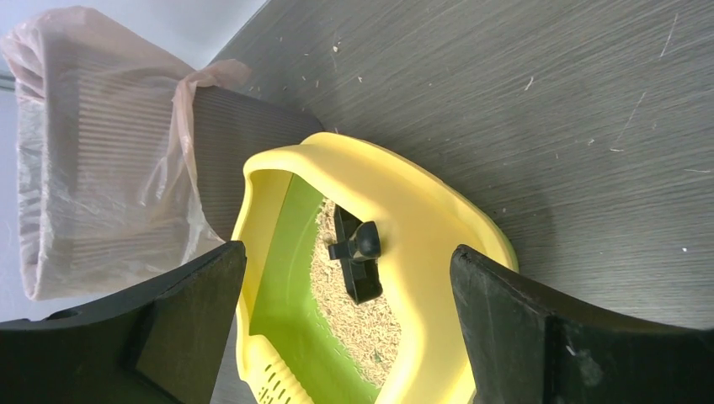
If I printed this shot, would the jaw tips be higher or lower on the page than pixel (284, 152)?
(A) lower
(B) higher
(A)

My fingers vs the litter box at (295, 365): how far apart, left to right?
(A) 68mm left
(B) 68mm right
(A)

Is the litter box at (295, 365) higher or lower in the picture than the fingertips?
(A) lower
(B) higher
(A)

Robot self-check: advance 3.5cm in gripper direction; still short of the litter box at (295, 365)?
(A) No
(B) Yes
(B)

